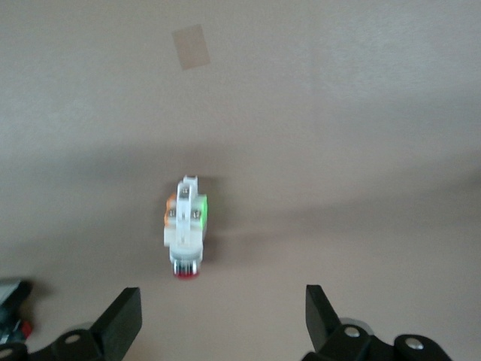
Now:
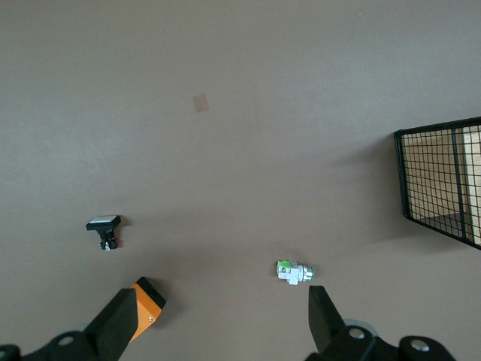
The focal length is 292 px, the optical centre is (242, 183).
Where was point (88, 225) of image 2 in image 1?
out of view
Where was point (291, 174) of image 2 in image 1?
[375, 204]
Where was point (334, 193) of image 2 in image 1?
[451, 239]
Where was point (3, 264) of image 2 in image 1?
out of view
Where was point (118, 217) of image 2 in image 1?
[24, 286]
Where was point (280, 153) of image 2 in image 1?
[358, 161]
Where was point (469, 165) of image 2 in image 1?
out of view
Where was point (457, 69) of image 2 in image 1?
out of view
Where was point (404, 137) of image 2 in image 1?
out of view
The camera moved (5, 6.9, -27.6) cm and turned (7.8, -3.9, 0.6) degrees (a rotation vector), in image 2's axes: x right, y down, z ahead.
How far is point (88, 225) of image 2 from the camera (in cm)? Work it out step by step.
In image 1: out of view, so can't triangulate
Estimated depth ≈ 51.7 cm
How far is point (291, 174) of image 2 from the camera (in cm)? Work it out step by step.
In image 1: (375, 204)
Lens distortion: small
With the camera's turn undone = (375, 204) rotated by (-7.8, 3.9, -0.6) degrees = (403, 244)
Parallax in x = 403 − 291 = 112 px
Pixels from centre = 403 − 242 = 161 px
Depth = (focal length × move right − pixels from centre × move ahead) / parallax = (292 × 5 − 161 × (-27.6)) / 112 = (1460 − (-4443.6)) / 112 = 5903.6 / 112 = 52.7 cm
